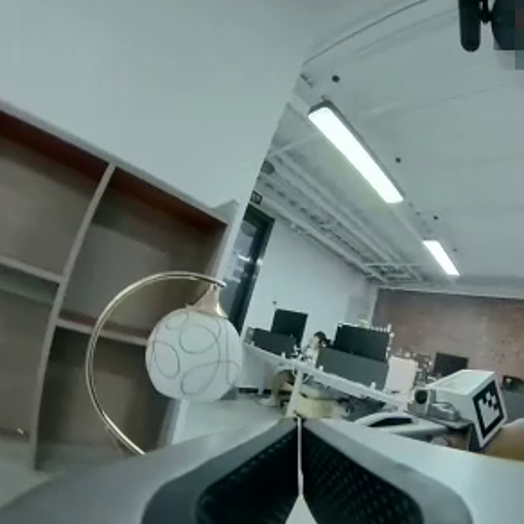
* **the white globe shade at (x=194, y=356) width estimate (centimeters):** 12.0
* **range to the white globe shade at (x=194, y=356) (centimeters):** 30.3
